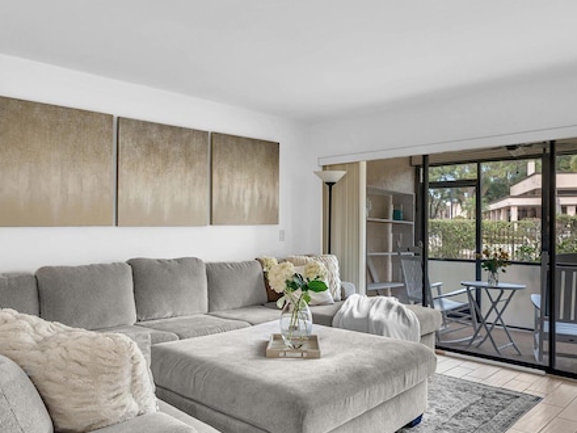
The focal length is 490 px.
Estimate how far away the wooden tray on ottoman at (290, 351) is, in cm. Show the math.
Endpoints: (266, 347), (320, 348)
Actual size: about 29.6 cm
Size in the image = sqrt((320 - 266)^2 + (348 - 347)^2) = 54 px
Depth = focal length * actual size / size in the image = 490 * 29.6 / 54 = 268.6 cm
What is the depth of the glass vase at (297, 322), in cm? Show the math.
Endpoints: (298, 301), (298, 349)
Actual size: about 28.5 cm
Size in the image = 349 - 301 = 48 px
Depth = focal length * actual size / size in the image = 490 * 28.5 / 48 = 290.9 cm
